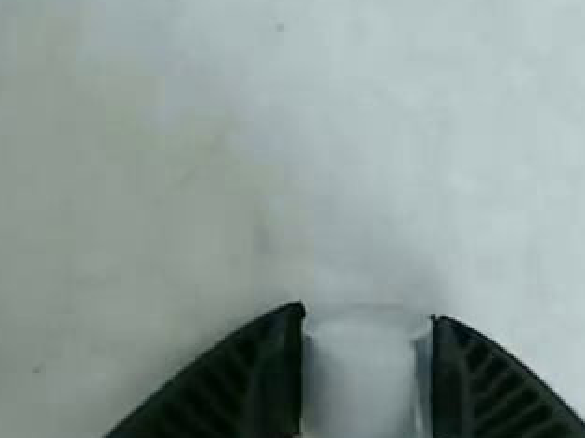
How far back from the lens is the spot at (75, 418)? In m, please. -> 0.153 meters.
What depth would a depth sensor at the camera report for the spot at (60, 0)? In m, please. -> 0.142 meters.
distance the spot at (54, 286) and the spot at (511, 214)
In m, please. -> 0.080 meters.
